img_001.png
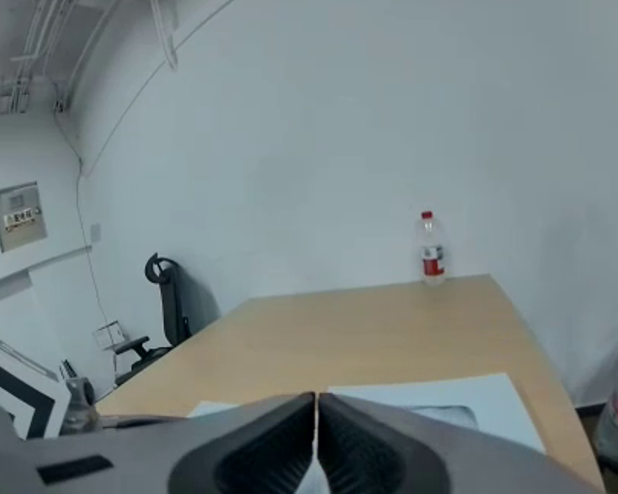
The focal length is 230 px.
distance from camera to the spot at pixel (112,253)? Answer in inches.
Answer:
About 66.2 inches
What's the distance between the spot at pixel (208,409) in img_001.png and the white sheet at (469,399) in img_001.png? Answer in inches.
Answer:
About 17.8 inches
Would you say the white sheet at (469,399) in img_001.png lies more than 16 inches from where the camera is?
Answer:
No
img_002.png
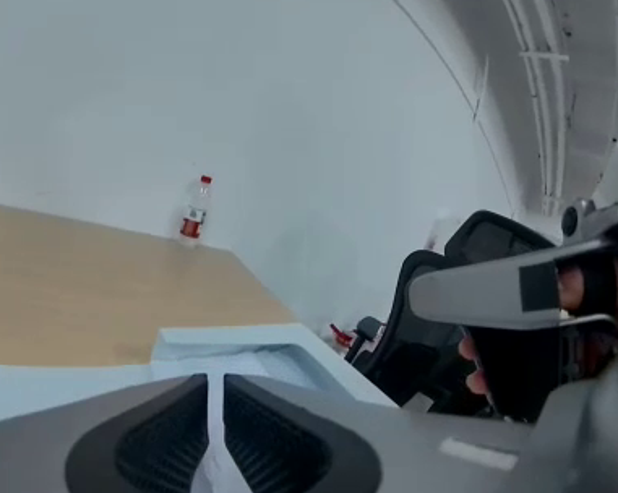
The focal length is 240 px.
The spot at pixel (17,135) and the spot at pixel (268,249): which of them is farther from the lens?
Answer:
The spot at pixel (268,249)
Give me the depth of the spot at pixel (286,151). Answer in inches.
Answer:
About 33.7 inches
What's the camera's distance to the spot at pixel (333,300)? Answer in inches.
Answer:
About 52.4 inches
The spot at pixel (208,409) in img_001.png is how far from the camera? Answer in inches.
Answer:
About 14.6 inches
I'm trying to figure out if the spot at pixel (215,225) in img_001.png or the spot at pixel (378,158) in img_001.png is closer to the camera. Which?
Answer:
The spot at pixel (378,158) in img_001.png
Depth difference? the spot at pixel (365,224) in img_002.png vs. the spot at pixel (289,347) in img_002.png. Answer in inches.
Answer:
About 37.0 inches
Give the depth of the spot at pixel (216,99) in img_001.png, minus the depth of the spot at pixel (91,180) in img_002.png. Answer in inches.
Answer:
16.0 inches
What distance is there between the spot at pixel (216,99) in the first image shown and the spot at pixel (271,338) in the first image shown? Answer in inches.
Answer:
About 38.9 inches
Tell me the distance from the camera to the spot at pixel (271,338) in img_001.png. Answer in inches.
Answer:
About 24.4 inches
